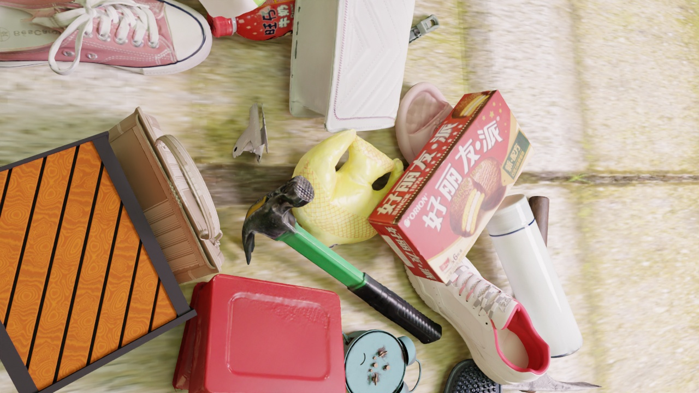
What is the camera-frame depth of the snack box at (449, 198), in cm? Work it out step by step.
Edges: (509, 108), (401, 259)
Real size across the view ~ 23.7 cm
Size in the image = sqrt((509 - 401)**2 + (259 - 108)**2) = 186 px
Focal length ~ 500 px
Distance = focal length * real size / size in the image = 500 * 23.7 / 186 = 63.7 cm
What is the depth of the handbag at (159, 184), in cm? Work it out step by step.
Edges: (134, 110), (213, 274)
Real size across the view ~ 17.1 cm
Size in the image = sqrt((213 - 134)**2 + (274 - 110)**2) = 182 px
Distance = focal length * real size / size in the image = 500 * 17.1 / 182 = 47.0 cm
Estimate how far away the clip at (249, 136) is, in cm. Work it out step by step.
Edges: (258, 103), (235, 157)
Real size across the view ~ 6.9 cm
Size in the image = sqrt((258 - 235)**2 + (157 - 103)**2) = 59 px
Distance = focal length * real size / size in the image = 500 * 6.9 / 59 = 58.5 cm
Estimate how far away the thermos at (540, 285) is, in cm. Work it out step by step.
Edges: (504, 199), (569, 354)
Real size across the view ~ 23.7 cm
Size in the image = sqrt((569 - 504)**2 + (354 - 199)**2) = 168 px
Distance = focal length * real size / size in the image = 500 * 23.7 / 168 = 70.5 cm
